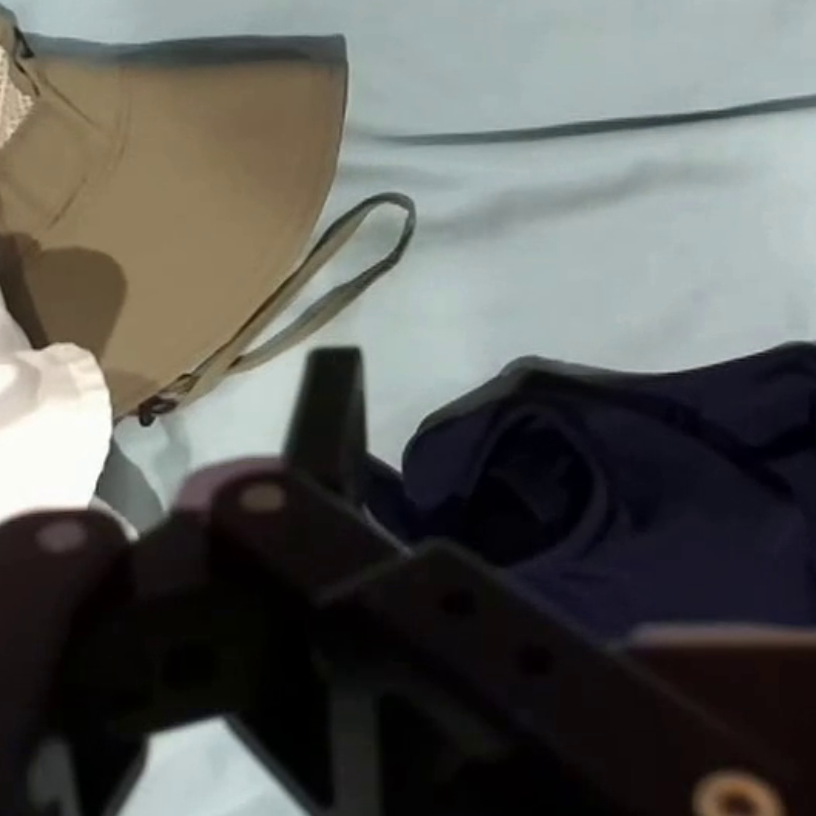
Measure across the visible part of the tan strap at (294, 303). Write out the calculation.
Actual size ≈ 13.5 cm
Edge pixels: (173, 409), (413, 201)
Apparent size = sqrt((413 - 173)^2 + (409 - 201)^2) = 318 px
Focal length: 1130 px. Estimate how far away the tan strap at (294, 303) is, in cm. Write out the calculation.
Distance = focal length * actual size / apparent size = 1130 * 13.5 / 318 = 48.0 cm
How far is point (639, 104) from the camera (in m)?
0.463
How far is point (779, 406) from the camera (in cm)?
50.8
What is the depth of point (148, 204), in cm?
43.7
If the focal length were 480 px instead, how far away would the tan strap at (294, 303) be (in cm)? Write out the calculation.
Distance = focal length * actual size / apparent size = 480 * 13.5 / 318 = 20.4 cm
